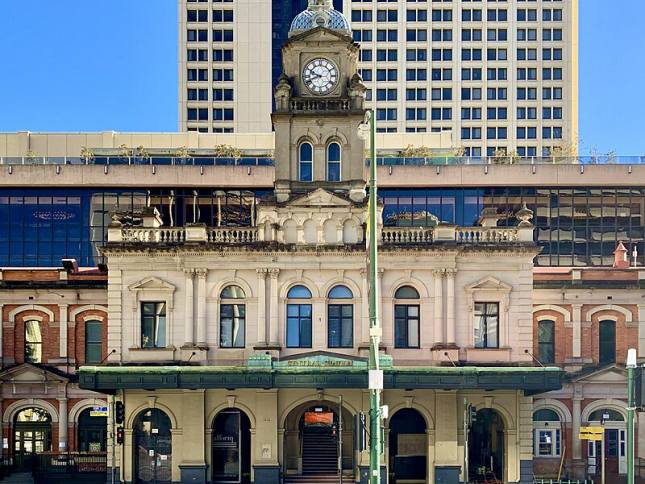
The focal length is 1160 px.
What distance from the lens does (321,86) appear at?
192ft

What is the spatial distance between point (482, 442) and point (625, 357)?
33.2 ft

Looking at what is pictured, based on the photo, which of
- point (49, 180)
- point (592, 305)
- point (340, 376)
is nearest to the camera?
point (340, 376)

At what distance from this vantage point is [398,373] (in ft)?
173

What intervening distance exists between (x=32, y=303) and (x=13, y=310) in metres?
1.07

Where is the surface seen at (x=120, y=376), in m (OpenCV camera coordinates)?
(-9.21, 6.13, 53.06)

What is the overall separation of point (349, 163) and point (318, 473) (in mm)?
15344

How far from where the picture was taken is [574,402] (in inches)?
2436

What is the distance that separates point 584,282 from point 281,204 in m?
17.5

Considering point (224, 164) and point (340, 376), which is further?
point (224, 164)

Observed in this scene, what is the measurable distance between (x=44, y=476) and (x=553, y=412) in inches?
1052

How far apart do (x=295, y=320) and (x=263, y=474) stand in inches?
292

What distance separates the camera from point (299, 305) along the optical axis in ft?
184

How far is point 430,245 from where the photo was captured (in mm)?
55594

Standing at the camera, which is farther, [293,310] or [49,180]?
[49,180]

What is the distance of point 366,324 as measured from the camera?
55531 mm

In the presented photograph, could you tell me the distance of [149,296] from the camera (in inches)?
2205

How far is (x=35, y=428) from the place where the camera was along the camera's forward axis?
6291 cm

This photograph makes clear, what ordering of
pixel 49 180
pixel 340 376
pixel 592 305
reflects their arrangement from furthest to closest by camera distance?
pixel 49 180 > pixel 592 305 > pixel 340 376

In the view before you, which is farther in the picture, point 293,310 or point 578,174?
point 578,174

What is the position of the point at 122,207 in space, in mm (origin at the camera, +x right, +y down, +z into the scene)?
(-13535, -2335, 78750)

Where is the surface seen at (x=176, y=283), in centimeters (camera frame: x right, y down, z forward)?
(-703, 200, 5606)

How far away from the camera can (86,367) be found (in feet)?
174
